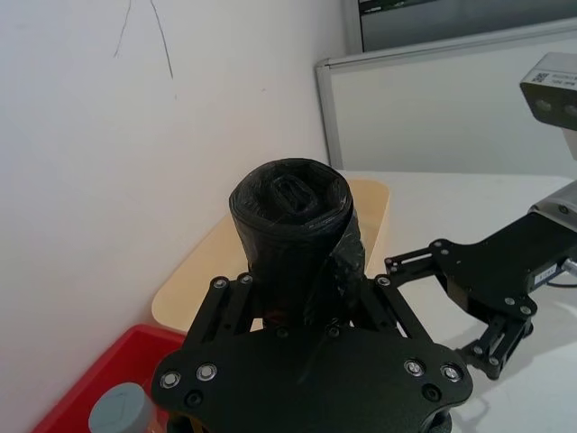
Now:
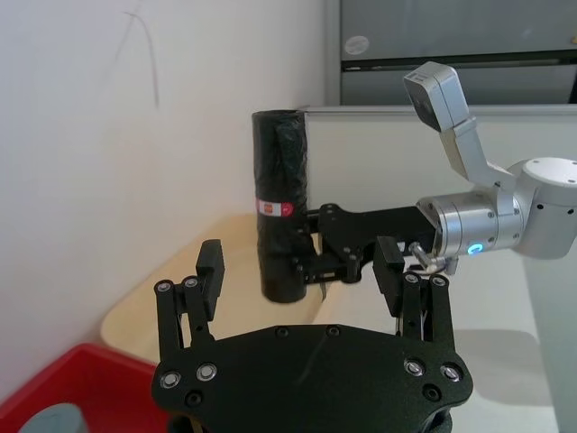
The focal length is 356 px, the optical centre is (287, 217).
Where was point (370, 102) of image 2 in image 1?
[396, 44]
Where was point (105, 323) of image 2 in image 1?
[154, 303]
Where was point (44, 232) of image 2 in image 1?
[82, 221]
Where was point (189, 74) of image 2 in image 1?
[201, 39]
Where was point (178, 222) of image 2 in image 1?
[211, 196]
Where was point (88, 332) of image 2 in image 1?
[141, 312]
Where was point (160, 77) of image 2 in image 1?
[170, 46]
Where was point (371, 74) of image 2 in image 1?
[394, 12]
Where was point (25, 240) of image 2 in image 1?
[66, 231]
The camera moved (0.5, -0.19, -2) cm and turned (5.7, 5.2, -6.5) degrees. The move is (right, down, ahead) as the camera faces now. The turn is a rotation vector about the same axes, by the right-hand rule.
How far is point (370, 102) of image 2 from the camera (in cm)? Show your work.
Same point in image 1: (396, 44)
Lens distortion: small
Without the rotation = (396, 44) rotated by (-5.7, -5.2, 6.5) degrees = (374, 100)
Disparity in x = 374 − 370 = 4 px, too small to triangulate
Estimated depth ≈ 105.1 cm
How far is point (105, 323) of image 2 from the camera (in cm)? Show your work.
Same point in image 1: (154, 303)
Lens distortion: small
Without the rotation = (154, 303) rotated by (-5.7, -5.2, 6.5) degrees = (100, 327)
Disparity in x = 100 − 105 = -5 px, too small to triangulate
Estimated depth ≈ 44.3 cm
